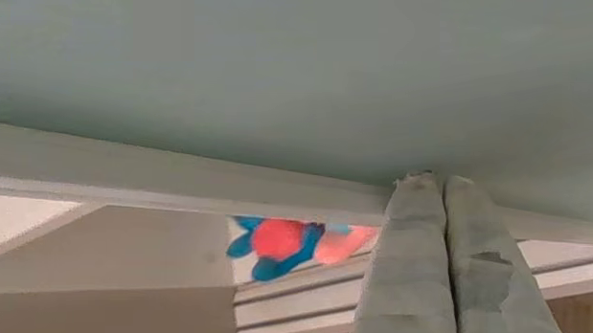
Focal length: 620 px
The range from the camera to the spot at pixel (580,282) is 657 millimetres.
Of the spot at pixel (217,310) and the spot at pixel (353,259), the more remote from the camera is the spot at pixel (217,310).
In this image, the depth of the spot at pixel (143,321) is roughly 922 millimetres.
